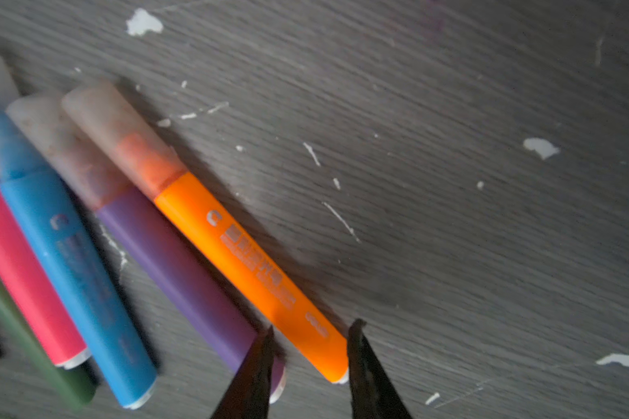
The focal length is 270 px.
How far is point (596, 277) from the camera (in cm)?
10.9
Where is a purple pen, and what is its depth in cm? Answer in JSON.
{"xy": [138, 225], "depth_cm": 9.4}
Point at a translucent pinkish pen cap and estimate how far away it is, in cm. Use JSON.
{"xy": [98, 107], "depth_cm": 8.5}
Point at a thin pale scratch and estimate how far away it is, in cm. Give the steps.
Position in the image: (325, 203)
Edges: (324, 202), (360, 241)
Span in pixels = √((360 − 324)² + (241 − 202)²) = 53 px
Physical span ≈ 2.0 cm
Distance = focal length × physical span ÷ span in pixels = 270 × 2.0 ÷ 53 = 10.2 cm
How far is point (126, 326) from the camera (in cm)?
11.4
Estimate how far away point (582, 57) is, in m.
0.086
